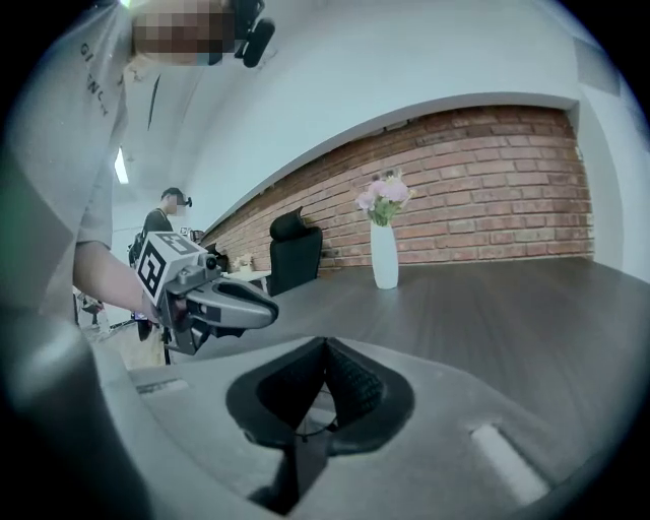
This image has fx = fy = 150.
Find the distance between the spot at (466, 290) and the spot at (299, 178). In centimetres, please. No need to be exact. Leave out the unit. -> 109
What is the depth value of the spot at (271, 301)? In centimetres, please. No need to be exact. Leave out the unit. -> 20
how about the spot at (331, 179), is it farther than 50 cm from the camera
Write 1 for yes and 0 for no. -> 1
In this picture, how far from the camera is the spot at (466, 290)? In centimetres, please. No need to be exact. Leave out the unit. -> 30
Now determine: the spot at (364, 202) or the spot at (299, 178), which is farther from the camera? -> spot at (299, 178)
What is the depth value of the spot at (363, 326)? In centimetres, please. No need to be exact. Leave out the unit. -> 27
